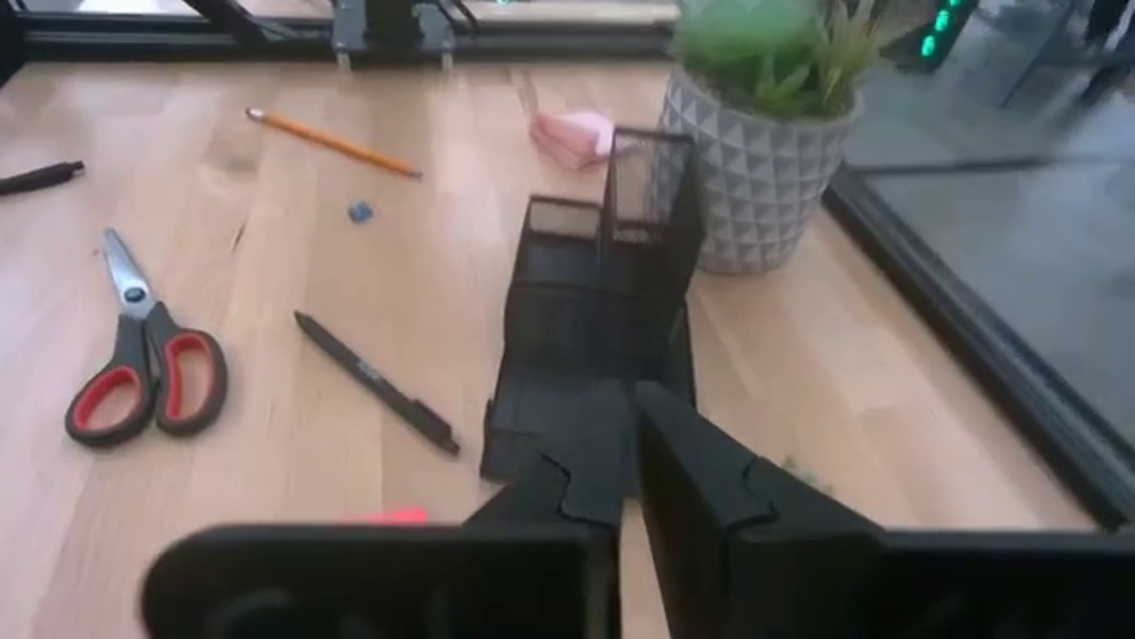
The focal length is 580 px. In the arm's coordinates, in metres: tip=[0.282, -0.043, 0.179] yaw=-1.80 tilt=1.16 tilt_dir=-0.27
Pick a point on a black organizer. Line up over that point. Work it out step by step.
Black organizer: pixel (596, 327)
Where the gripper would land: below the picture
Offset right in the picture ~ 0.023 m
Offset up in the picture ~ 0.184 m
Picture right, in the arm's axes = (cos(yaw), sin(yaw)) = (cos(-1.80), sin(-1.80)) = (-0.227, -0.974)
Picture up, in the arm's axes = (-sin(yaw), cos(yaw)) = (0.974, -0.227)
Move = offset right * picture right + offset up * picture up = 0.023 * (-0.227, -0.974) + 0.184 * (0.974, -0.227) = (0.174, -0.064) m
New position = tip + move = (0.282, -0.043) + (0.174, -0.064) = (0.456, -0.107) m
Length of the move = sqrt(0.174**2 + (-0.064)**2) = 0.185 m
Lined up before the move (within 0.02 m)? 0.185 >= 0.02, so no
